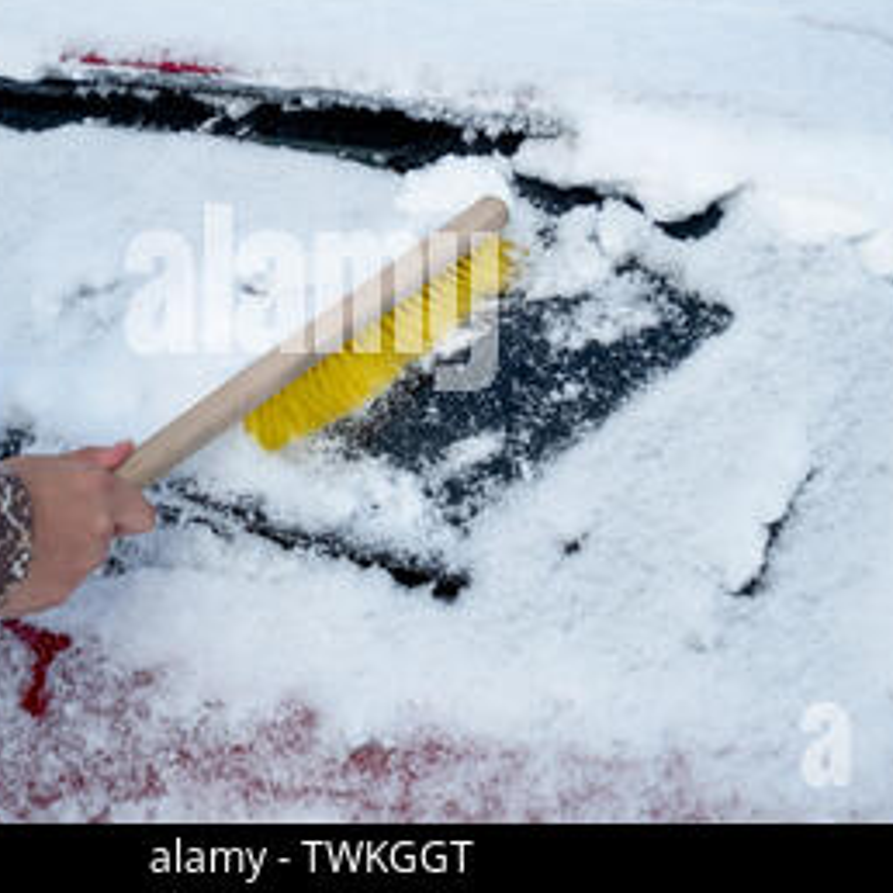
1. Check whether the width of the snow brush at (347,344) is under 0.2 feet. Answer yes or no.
no
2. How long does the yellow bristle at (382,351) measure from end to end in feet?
approximately 0.8 feet
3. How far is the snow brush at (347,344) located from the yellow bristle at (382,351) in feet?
approximately 0.1 feet
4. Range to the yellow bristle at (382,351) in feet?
approximately 4.3 feet
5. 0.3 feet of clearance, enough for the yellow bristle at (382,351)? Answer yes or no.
yes
